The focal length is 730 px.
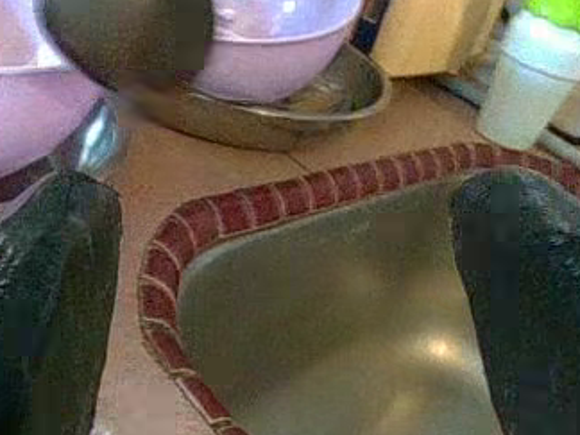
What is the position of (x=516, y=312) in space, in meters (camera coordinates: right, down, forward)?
(0.025, 0.010, 0.084)

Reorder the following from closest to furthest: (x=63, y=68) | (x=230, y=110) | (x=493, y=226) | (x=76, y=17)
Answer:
(x=493, y=226) → (x=76, y=17) → (x=63, y=68) → (x=230, y=110)

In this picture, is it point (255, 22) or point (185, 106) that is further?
point (255, 22)

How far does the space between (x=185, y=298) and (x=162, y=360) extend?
2.06 inches

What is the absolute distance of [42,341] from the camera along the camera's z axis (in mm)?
63

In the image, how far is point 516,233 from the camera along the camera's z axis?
0.279 feet

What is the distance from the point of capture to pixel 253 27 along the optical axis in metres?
0.38

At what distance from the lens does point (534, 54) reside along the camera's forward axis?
43.2 centimetres

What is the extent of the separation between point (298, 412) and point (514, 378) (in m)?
0.35

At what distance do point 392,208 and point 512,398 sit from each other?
0.32 meters

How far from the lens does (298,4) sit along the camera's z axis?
15.25 inches

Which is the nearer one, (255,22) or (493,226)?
(493,226)

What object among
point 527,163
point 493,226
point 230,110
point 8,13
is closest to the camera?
point 493,226

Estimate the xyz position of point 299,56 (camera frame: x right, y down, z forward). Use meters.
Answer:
(0.005, -0.074, 0.325)

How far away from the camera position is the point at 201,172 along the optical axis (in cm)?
32.3

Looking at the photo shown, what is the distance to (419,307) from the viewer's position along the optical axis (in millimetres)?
478

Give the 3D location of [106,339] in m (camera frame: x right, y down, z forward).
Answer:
(-0.024, 0.016, 0.095)

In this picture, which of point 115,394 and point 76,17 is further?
point 115,394

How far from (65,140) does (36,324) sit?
205 mm

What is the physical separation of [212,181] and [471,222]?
23.0 cm

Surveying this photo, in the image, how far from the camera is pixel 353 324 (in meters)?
0.45

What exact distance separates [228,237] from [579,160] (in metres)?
0.27

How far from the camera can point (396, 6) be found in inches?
16.79
